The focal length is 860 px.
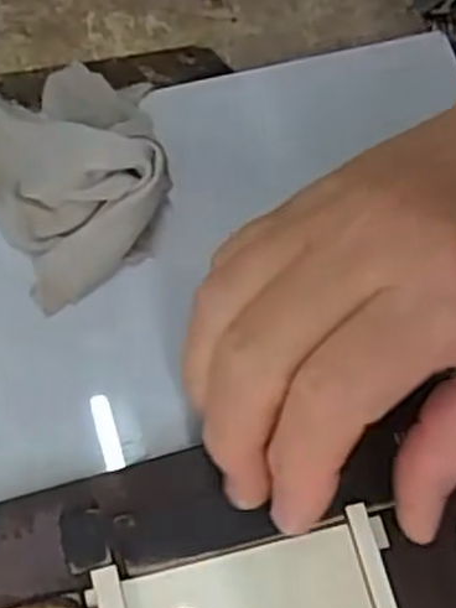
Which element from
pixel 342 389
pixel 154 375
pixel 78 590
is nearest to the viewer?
pixel 342 389

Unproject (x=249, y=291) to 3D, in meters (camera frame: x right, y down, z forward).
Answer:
(0.005, -0.003, 0.226)

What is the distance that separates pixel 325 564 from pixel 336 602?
0.011 metres

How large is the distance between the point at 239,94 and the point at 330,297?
141 mm

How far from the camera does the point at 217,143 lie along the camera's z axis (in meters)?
0.328

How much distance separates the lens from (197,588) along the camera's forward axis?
25.1cm

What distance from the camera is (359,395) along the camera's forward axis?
0.209 metres

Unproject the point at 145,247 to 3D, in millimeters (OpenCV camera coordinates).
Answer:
(-29, -20, 300)

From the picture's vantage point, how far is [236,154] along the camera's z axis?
0.330 metres

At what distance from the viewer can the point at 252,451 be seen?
22.9 cm

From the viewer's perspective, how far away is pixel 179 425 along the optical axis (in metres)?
0.278

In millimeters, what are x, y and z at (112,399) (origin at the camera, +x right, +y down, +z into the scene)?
(-38, 32, 281)

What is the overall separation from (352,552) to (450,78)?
0.629 feet

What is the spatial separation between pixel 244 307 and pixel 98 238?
82 millimetres

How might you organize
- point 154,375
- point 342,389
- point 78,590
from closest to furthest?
point 342,389, point 78,590, point 154,375

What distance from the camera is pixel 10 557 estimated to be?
25.1cm

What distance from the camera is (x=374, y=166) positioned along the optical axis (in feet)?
0.799

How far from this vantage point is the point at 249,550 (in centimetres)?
25.6

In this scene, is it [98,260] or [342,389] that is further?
[98,260]

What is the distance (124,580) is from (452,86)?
0.741ft

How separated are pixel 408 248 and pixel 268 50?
6.59 inches

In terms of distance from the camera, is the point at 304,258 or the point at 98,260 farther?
the point at 98,260

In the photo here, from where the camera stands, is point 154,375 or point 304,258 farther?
point 154,375
